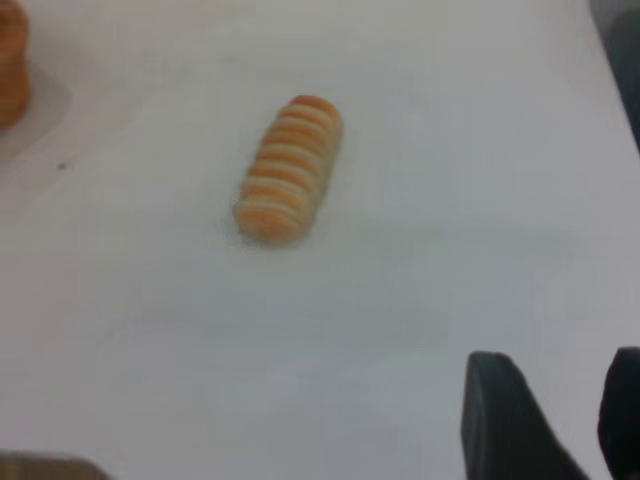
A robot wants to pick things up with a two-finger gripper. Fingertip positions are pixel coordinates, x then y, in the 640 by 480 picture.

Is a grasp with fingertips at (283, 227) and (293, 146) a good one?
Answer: No

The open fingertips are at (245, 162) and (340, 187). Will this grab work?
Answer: Yes

